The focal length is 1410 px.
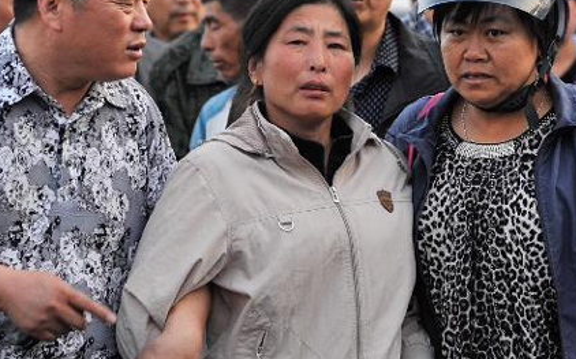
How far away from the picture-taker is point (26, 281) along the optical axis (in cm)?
328

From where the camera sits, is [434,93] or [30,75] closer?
[30,75]

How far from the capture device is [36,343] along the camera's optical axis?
354 cm

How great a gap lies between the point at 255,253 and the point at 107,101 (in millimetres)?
576

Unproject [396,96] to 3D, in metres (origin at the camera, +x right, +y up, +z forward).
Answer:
(0.37, 0.29, 4.83)

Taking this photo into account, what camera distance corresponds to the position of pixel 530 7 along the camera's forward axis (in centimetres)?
365

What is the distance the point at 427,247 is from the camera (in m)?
3.74

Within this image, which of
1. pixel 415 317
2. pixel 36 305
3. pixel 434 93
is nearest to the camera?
pixel 36 305

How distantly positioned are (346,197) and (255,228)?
0.27 m

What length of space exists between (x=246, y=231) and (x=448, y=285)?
0.57 meters

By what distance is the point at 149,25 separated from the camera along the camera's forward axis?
3668 mm

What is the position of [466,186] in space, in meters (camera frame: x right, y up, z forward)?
(0.47, -0.02, 3.71)

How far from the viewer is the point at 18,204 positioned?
3514 millimetres

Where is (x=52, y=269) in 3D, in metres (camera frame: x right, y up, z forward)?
(-0.58, -0.22, 3.54)

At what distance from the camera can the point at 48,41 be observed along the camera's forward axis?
358 cm

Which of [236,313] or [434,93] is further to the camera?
[434,93]

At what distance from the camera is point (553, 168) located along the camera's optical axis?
361cm

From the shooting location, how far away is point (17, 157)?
139 inches

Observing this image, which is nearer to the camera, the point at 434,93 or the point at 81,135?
the point at 81,135

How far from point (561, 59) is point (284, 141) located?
285 cm

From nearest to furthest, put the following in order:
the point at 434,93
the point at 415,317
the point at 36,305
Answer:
the point at 36,305 → the point at 415,317 → the point at 434,93

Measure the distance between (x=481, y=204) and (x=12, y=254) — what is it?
1190 mm

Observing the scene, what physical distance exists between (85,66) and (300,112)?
0.56m
